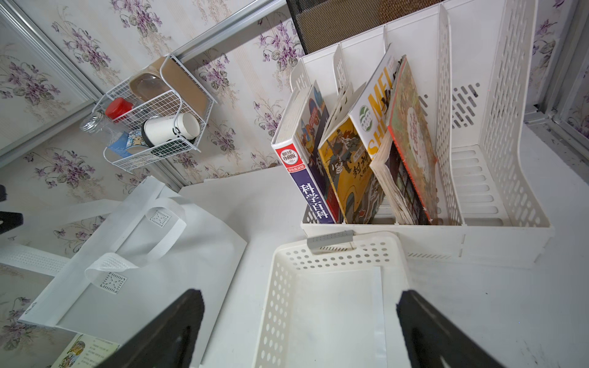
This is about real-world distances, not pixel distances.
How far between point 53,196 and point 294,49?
2.560ft

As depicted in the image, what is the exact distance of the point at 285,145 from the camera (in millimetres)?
266

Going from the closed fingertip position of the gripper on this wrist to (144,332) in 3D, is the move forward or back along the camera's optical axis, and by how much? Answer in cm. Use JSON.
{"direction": "back", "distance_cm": 2.3}

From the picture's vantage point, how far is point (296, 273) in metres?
0.405

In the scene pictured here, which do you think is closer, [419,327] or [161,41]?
[419,327]

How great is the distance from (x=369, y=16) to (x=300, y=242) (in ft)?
1.317

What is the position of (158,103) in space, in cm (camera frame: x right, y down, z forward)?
(-36.4, -19.6, 54.3)

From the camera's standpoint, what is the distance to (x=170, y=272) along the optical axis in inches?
14.59

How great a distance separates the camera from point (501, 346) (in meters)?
0.249

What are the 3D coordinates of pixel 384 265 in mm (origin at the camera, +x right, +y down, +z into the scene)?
(151, 132, 353)

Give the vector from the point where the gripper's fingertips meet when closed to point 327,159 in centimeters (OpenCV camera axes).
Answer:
(4.0, -7.9, 17.7)

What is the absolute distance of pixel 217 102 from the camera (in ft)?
2.159

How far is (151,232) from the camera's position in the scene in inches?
14.24

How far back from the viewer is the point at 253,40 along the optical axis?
52.9cm

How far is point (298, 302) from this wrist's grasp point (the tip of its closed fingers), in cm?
32.1

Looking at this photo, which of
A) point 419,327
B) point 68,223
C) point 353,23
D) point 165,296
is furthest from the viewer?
point 68,223

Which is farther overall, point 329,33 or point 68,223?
point 68,223

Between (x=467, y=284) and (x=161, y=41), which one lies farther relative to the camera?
(x=161, y=41)

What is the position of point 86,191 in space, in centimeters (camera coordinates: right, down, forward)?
(-66.8, 2.5, 65.3)

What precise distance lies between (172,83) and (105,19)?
0.906 ft

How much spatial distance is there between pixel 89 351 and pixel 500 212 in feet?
2.972

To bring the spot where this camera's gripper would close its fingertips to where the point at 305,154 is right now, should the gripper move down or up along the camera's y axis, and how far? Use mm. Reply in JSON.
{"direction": "up", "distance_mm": 88}

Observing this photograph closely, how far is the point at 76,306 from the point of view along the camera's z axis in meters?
0.276

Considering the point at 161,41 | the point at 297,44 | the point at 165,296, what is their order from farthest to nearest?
the point at 161,41 → the point at 297,44 → the point at 165,296

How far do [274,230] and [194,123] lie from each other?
346 millimetres

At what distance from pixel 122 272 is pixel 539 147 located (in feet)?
2.533

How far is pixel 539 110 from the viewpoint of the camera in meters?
0.490
